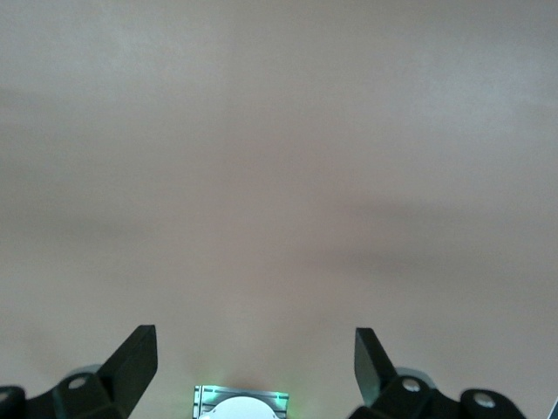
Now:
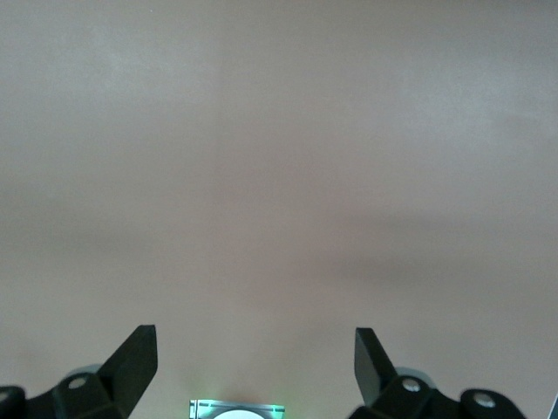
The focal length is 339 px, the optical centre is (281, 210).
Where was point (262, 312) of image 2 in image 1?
[269, 300]
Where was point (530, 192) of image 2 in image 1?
[548, 185]
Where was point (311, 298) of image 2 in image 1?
[319, 288]
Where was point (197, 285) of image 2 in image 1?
[203, 271]
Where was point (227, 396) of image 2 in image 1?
[231, 382]
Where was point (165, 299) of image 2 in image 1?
[171, 285]
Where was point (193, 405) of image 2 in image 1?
[197, 390]
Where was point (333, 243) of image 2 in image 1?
[343, 232]
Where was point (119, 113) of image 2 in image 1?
[127, 93]
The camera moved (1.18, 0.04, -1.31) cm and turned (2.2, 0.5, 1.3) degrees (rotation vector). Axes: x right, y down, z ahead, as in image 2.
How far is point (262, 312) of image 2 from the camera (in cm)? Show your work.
In image 1: (269, 300)
Lens distortion: small
Without the rotation = (269, 300) rotated by (-2.2, -0.5, -1.3) degrees = (268, 314)
Disparity in x = 268 − 262 = 6 px, too small to triangulate
Estimated depth ≈ 64.9 cm
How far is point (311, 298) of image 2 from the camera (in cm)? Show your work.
In image 1: (319, 288)
Lens distortion: small
Without the rotation = (319, 288) rotated by (-2.2, -0.5, -1.3) degrees = (318, 301)
Disparity in x = 318 − 311 = 7 px, too small to triangulate
Estimated depth ≈ 64.5 cm
